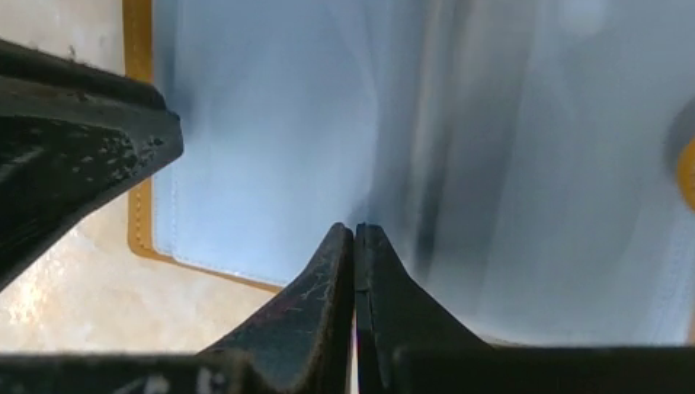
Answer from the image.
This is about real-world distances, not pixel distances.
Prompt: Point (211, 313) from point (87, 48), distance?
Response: 3.3in

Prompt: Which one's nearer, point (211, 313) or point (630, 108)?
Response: Point (630, 108)

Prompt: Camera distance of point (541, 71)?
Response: 5.3in

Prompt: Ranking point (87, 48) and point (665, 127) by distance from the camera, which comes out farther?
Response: Point (87, 48)

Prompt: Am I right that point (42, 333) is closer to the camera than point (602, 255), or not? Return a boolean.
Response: False

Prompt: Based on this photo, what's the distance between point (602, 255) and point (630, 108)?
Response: 1.3in

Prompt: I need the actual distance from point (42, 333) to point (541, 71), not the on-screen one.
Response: 7.0in

